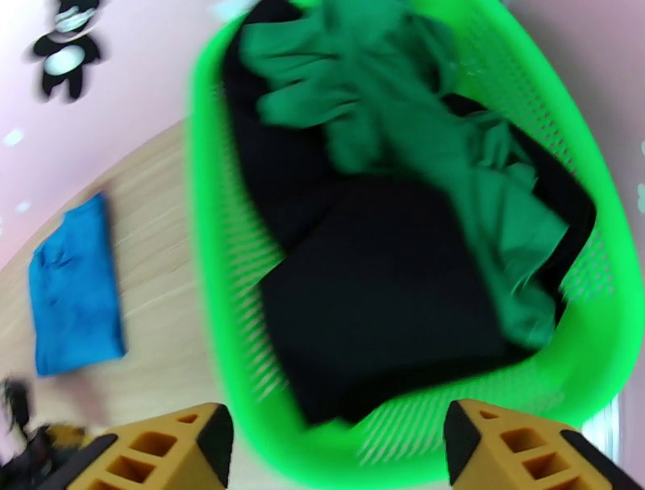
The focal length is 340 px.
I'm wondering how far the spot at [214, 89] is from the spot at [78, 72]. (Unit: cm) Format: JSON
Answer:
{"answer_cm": 16.6}
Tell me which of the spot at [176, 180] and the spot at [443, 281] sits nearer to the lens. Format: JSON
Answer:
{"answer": "spot at [443, 281]"}
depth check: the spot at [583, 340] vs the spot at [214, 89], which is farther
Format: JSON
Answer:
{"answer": "spot at [214, 89]"}
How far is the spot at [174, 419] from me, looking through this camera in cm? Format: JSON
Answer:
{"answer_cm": 7.5}
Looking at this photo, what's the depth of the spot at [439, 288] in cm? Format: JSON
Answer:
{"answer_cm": 19.7}
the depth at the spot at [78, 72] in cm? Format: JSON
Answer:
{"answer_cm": 21.9}
